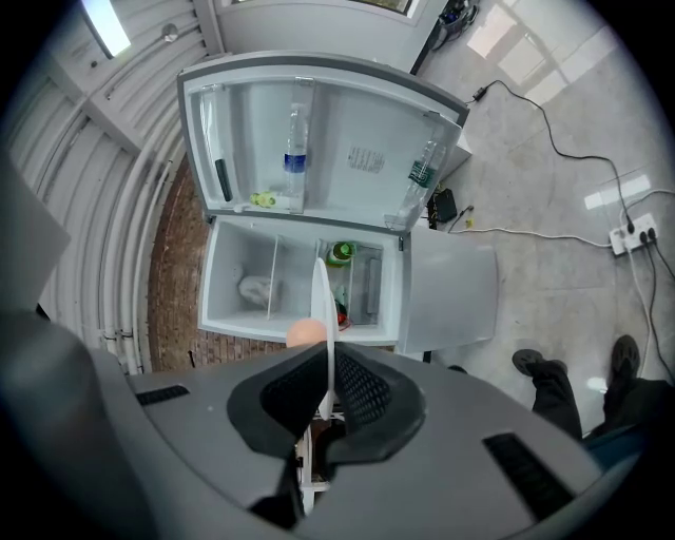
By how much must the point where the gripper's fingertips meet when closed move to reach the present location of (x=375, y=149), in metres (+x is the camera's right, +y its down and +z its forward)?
(0.109, -0.369, 0.255)

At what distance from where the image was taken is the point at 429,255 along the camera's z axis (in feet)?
2.030

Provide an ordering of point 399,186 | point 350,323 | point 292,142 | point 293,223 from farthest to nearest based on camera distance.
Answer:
point 350,323 > point 293,223 > point 399,186 > point 292,142

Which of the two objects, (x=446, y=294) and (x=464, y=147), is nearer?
(x=446, y=294)

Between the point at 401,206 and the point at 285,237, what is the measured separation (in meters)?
0.574

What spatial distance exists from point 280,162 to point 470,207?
4.389 ft

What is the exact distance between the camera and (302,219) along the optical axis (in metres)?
0.545

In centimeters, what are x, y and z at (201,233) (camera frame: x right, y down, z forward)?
(-110.0, -27.5, 104.5)

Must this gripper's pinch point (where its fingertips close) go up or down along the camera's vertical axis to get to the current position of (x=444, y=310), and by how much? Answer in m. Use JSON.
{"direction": "down", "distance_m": 0.135}

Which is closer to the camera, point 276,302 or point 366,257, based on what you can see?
point 366,257

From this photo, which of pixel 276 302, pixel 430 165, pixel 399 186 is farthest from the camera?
pixel 276 302

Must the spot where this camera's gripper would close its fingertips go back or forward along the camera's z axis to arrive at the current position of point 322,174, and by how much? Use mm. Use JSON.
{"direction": "forward", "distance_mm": 314}

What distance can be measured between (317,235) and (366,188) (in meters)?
0.351

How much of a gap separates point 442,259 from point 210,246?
0.987 metres

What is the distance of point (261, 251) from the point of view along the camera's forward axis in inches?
37.95

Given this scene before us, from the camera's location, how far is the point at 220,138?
29.4 centimetres

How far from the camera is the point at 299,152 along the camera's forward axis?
1.061ft

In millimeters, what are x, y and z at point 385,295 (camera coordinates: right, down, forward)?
(219, 130, 707)

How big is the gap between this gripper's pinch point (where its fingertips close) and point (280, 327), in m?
0.600

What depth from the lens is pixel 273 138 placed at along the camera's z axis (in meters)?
0.336

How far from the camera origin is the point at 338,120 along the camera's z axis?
0.309 meters

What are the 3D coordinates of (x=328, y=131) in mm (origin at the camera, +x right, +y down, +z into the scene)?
(-23, -344, 329)

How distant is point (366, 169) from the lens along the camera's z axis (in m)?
0.409

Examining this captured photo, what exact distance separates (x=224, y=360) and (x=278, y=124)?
4.780 ft

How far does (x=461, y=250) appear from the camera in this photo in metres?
0.667

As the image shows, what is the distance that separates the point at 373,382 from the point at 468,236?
137.5 cm

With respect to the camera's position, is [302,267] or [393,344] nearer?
[393,344]
